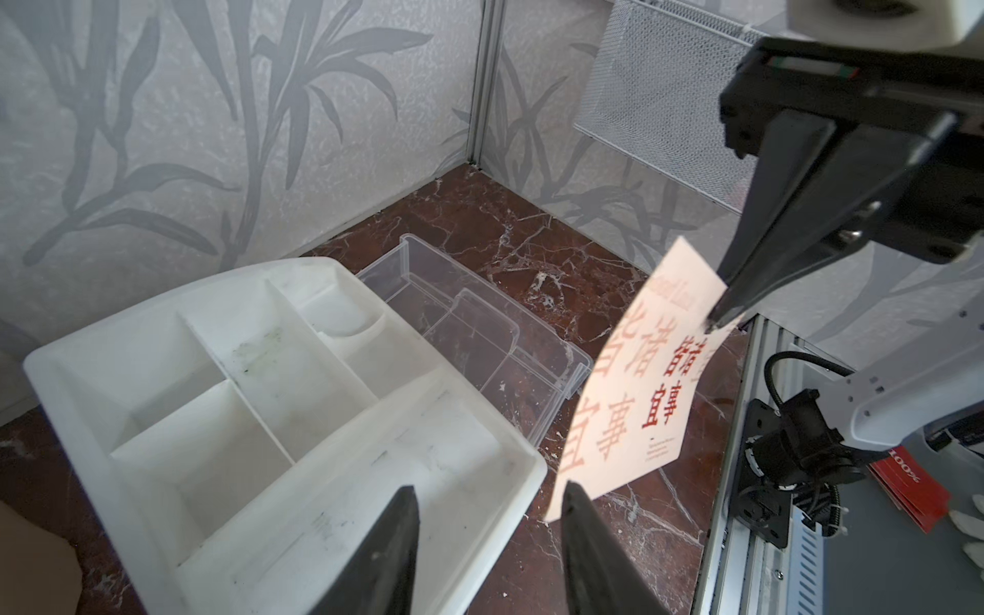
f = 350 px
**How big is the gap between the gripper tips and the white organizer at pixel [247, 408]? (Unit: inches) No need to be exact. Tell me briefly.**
Distance is 7 in.

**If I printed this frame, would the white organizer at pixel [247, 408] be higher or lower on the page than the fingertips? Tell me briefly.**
In the frame, the white organizer at pixel [247, 408] appears higher than the fingertips.

